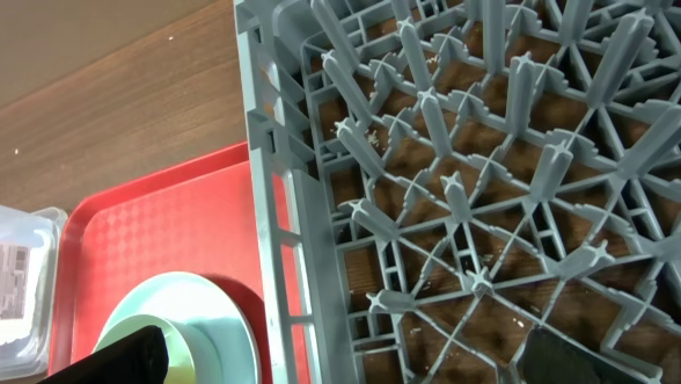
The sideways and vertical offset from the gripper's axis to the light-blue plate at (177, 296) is 6.1 inches left and 5.7 inches down.
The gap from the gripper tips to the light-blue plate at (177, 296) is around 11.6 inches.
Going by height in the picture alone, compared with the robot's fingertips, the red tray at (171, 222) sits higher.
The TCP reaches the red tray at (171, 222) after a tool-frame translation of 7.0 inches left, 3.9 inches down and 10.5 inches forward.
